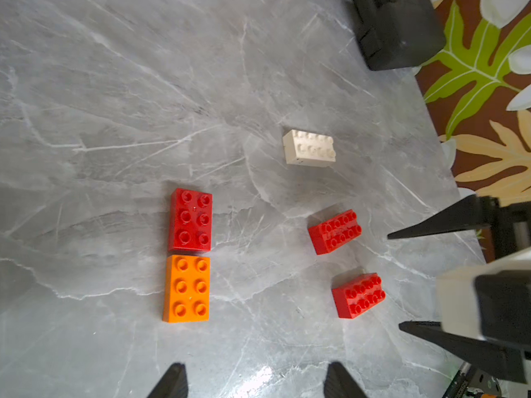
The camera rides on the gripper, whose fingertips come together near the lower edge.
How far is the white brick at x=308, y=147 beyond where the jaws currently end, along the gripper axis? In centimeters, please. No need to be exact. approx. 27 centimeters
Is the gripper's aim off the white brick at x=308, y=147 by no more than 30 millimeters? no
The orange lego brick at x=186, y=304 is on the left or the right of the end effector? left
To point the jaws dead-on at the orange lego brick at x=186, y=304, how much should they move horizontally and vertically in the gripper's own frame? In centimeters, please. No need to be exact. 5 centimeters to the left and 6 centimeters down
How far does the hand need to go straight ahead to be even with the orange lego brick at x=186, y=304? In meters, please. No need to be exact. approx. 0.10 meters
